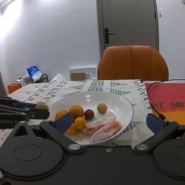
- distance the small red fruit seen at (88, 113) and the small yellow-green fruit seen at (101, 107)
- 0.04 metres
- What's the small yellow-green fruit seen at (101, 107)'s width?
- 0.03 metres
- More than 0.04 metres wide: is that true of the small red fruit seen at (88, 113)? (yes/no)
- no
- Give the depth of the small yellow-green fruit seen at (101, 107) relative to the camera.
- 0.29 metres
